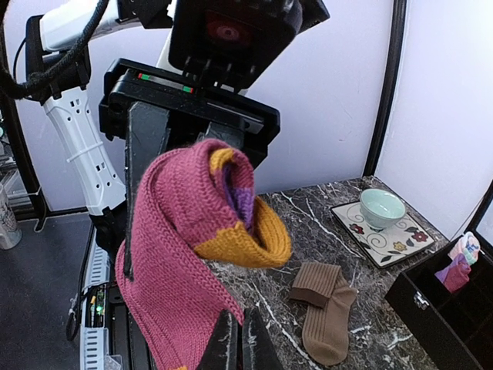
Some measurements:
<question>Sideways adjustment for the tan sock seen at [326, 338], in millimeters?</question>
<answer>right by 135</answer>
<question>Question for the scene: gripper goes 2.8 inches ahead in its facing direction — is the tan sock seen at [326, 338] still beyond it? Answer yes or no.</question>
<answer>yes</answer>
